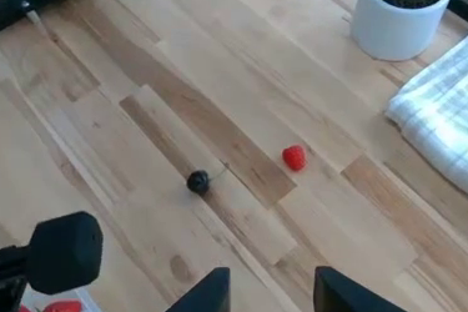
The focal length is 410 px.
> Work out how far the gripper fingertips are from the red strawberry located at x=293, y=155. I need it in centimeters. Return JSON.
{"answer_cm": 34.6}
